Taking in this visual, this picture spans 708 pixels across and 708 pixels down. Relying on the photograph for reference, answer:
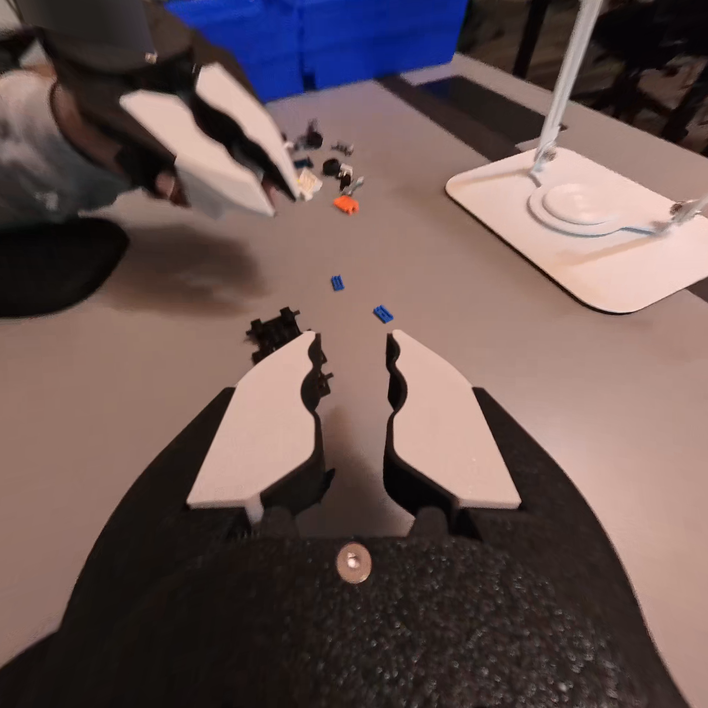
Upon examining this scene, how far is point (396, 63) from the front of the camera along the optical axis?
524 millimetres

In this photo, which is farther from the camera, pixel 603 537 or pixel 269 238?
pixel 269 238

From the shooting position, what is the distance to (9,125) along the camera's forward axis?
201 millimetres

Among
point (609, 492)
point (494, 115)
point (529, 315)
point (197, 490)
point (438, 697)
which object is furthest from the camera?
point (494, 115)

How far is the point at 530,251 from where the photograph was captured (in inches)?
10.28

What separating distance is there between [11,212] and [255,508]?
0.353m

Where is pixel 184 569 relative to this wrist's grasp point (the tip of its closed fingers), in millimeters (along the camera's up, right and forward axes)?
(-44, -28, -95)

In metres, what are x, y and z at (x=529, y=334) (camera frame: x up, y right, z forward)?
(0.014, 0.130, 0.220)

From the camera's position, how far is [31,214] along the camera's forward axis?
24.9 centimetres

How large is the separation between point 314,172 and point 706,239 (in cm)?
39.0

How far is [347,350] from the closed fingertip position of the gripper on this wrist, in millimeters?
79

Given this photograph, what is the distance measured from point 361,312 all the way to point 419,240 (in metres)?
0.104

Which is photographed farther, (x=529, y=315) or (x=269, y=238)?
(x=269, y=238)

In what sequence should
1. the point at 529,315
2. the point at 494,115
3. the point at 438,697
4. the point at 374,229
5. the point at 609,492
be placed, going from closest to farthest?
the point at 438,697
the point at 609,492
the point at 529,315
the point at 374,229
the point at 494,115

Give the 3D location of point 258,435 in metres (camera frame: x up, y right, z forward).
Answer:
(-0.021, -0.025, 0.077)

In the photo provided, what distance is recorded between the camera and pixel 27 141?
0.204 meters

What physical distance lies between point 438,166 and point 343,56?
319mm

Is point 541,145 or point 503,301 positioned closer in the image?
point 503,301

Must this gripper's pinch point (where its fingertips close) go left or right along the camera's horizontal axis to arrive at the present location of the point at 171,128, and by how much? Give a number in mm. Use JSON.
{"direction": "left", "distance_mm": 101}

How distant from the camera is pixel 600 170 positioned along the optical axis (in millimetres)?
318

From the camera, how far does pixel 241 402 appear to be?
0.288 feet

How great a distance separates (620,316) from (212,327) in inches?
12.44

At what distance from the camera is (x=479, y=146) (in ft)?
1.237

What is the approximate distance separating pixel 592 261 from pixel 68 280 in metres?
0.455

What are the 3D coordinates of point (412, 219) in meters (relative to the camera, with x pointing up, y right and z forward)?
(0.138, 0.060, 0.305)

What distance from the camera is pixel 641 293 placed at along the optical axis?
228mm

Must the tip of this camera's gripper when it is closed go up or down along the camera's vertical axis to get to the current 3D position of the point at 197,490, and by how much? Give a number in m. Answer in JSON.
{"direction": "down", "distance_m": 0.038}
